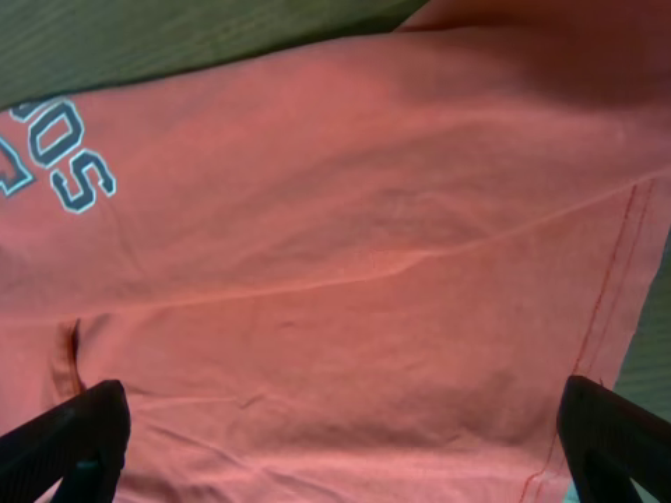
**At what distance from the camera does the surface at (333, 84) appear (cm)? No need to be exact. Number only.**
23

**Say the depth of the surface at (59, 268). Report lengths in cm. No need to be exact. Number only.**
32

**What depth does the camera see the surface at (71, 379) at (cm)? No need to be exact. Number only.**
33

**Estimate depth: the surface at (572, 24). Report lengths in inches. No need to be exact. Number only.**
8

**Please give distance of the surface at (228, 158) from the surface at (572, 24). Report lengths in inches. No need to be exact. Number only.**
7

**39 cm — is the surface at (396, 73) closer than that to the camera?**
Yes

